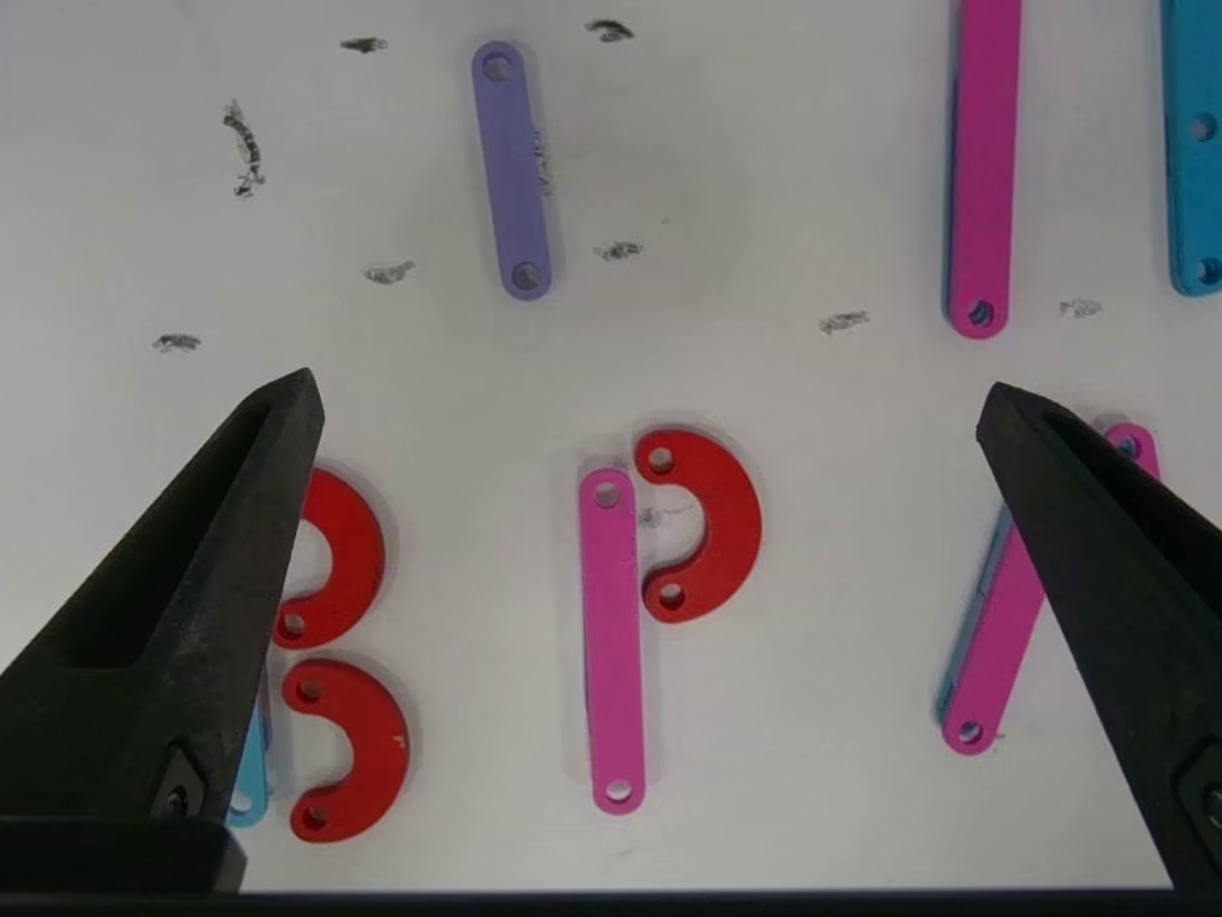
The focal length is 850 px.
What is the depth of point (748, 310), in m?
0.308
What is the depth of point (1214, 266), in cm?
30.7
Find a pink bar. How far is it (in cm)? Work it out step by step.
Pixel: (612, 600)
Edge pixels: (606, 470), (620, 813)
Size in the image = sqrt((620 - 606)^2 + (813 - 470)^2) = 343 px
Physical size ≈ 13.1 cm
Distance from the camera = focal length * physical size / size in the image = 850 * 13.1 / 343 = 32.5 cm
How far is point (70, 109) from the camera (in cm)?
29.4
